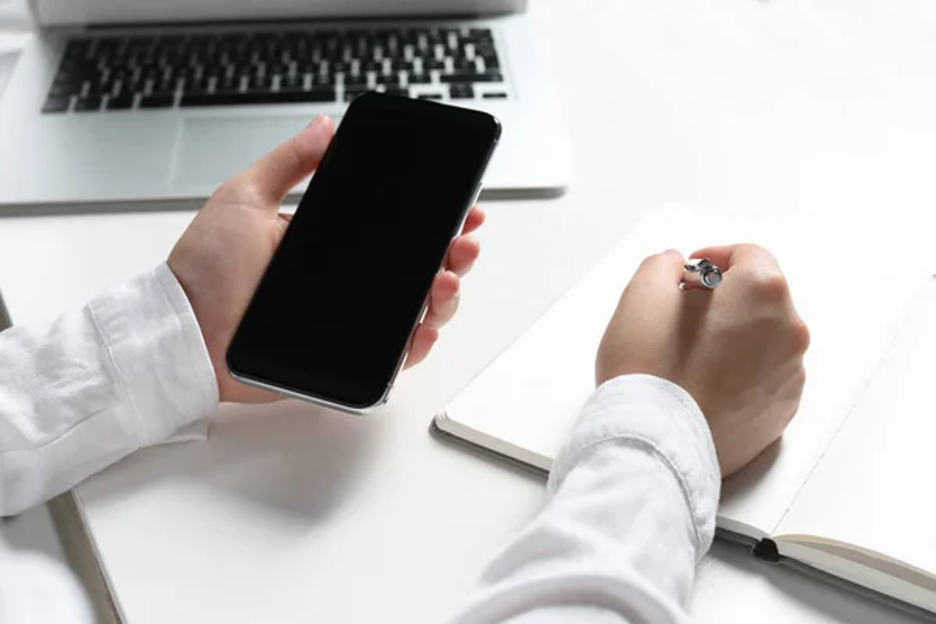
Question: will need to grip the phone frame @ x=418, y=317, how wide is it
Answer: Probably around 66 mm.

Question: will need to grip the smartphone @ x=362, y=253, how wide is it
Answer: Probably around 65 mm.

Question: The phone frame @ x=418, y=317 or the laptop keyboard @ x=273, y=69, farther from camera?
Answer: The laptop keyboard.

